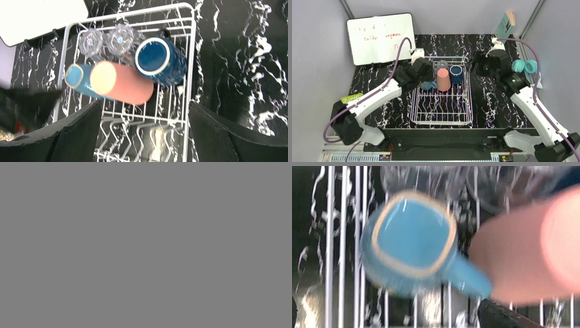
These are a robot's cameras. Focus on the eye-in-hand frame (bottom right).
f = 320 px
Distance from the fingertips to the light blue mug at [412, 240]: seven centimetres.
